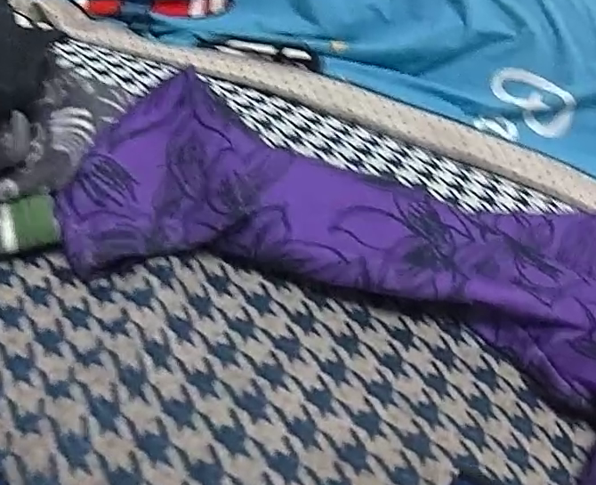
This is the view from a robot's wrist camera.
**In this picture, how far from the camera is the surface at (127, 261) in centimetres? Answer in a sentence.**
The camera is 34 centimetres from the surface at (127, 261).

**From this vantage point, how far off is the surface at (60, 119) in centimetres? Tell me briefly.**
Maybe 35 centimetres.

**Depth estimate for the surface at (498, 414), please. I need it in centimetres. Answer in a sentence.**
I'd estimate 32 centimetres.

